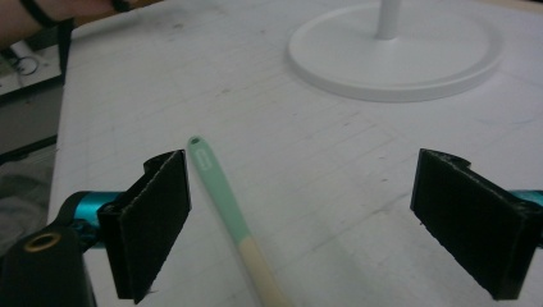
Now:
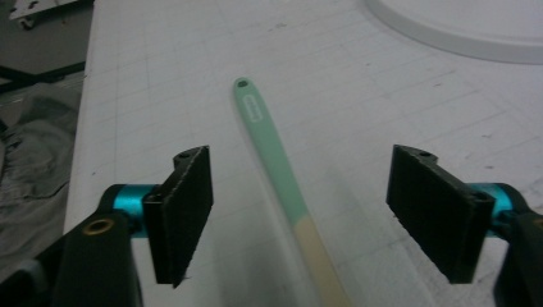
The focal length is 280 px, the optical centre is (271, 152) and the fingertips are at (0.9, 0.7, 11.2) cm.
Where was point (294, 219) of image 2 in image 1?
[239, 241]
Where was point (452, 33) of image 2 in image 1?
[353, 85]
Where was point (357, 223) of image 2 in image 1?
[290, 236]
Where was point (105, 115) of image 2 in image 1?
[76, 181]
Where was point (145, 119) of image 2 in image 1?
[113, 180]
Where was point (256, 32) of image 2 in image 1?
[206, 98]
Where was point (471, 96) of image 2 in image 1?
[371, 130]
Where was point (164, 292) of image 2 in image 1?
out of view
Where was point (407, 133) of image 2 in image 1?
[325, 163]
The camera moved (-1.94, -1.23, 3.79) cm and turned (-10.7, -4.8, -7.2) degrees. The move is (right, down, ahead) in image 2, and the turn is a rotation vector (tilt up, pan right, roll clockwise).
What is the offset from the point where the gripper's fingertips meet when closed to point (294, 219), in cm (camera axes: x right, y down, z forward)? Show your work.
In image 1: (239, 241)
Lens distortion: small
With the camera's turn undone = (239, 241) rotated by (10.7, 4.8, 7.2) degrees = (256, 183)
Parallax in x = 256 − 294 = -38 px
Pixels from centre = 256 − 271 = -15 px
Depth = (focal length × move right − pixels from centre × move ahead) / parallax = (280 × (-1.94) − (-15) × 3.79) / (-38) = (-543.2 − (-56.85)) / (-38) = -486.35 / (-38) = 12.8 cm
Right of the camera = (x − centre x) × depth / focal length = (294 − 271) × 12.8 / 280 = 1.1 cm
Down from the camera = (y − centre y) × depth / focal length = (219 − 152) × 12.8 / 280 = 3.1 cm
From the fingertips = (right, down, depth) − fingertips = (1.1, 3.1, 12.8) − (0.9, 0.7, 11.2) = (0.2, 2.4, 1.6) cm
Between the fingers? no
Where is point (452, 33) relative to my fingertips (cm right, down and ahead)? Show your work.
In image 1: (353, 85)
Lens distortion: small
With the camera's turn undone = (353, 85) rotated by (10.7, 4.8, 7.2) degrees = (397, 37)
Parallax in x = 397 − 452 = -55 px
Pixels from centre = 397 − 271 = 126 px
Depth = (focal length × move right − pixels from centre × move ahead) / parallax = (280 × (-1.94) − 126 × 3.79) / (-55) = (-543.2 − 477.54) / (-55) = -1020.74 / (-55) = 18.6 cm
Right of the camera ≈ 12.3 cm
Down from the camera ≈ -8.0 cm
From the fingertips = (right, down, depth) − fingertips = (12.3, -8.0, 18.6) − (0.9, 0.7, 11.2) = (11.4, -8.7, 7.4) cm
Between the fingers? no
